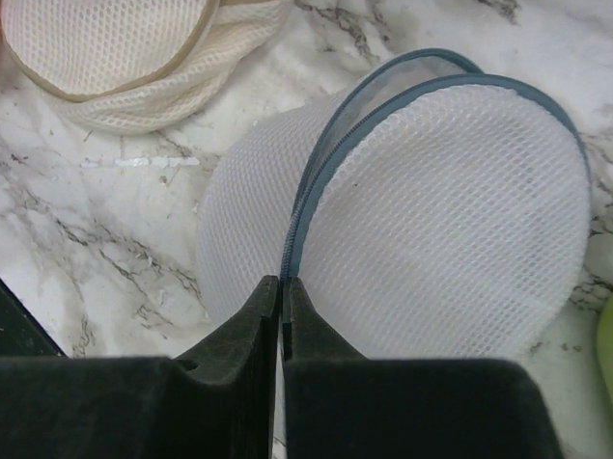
Query: Distance of point <292, 316> from the lens?
Options: 10 cm | 6 cm
Result: 10 cm
Query: Who's closer to the camera, point <341, 309> or point <158, 165>?
Options: point <158, 165> | point <341, 309>
Result: point <341, 309>
Query: Point <292, 280> and point <598, 352>: how much farther off is the second one?
Options: 10 cm | 18 cm
Result: 10 cm
Query: Please report the distance between the lens and point <399, 385>.
Options: 2 cm | 3 cm
Result: 3 cm
